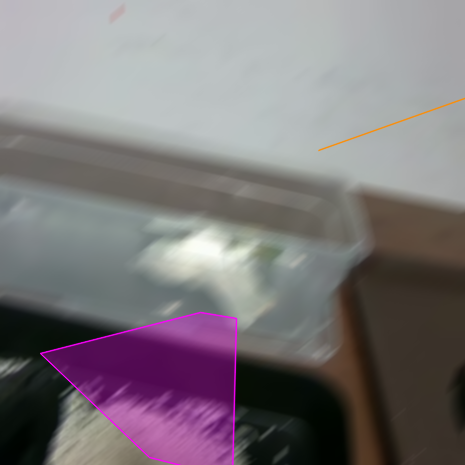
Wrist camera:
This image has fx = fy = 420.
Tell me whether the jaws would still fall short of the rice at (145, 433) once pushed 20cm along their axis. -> No.
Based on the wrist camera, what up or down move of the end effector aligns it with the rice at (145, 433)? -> About 14.1cm down.
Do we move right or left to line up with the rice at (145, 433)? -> For the rice at (145, 433), it's left.
